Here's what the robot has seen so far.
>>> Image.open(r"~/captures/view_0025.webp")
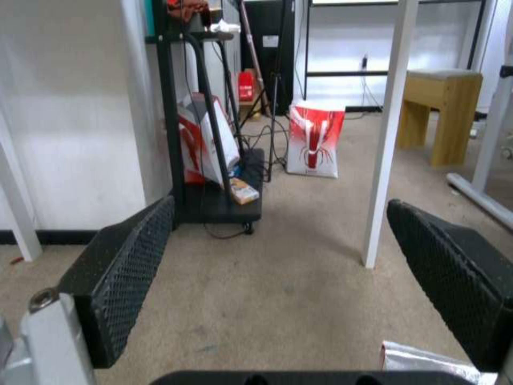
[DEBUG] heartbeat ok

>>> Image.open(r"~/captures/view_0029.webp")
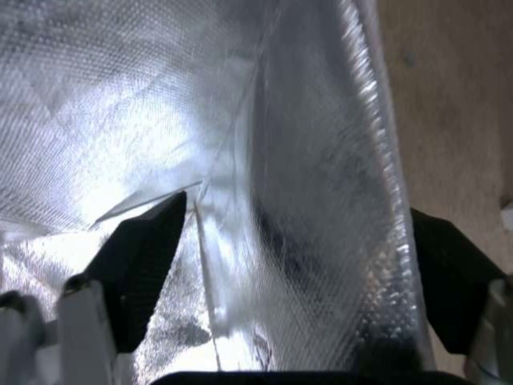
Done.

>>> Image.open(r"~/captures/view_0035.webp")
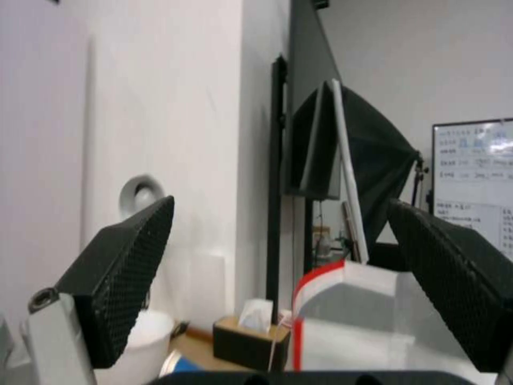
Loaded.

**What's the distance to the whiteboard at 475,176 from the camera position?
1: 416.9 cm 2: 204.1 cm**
2

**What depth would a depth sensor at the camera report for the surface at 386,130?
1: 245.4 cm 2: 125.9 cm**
2

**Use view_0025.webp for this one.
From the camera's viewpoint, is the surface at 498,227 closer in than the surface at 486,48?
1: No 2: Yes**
2

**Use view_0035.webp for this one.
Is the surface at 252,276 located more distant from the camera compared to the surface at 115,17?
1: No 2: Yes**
1

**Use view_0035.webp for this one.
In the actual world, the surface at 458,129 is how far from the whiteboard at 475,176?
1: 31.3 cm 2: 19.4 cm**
1

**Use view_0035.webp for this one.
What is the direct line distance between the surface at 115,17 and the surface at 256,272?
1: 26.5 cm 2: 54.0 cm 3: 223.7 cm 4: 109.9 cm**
4

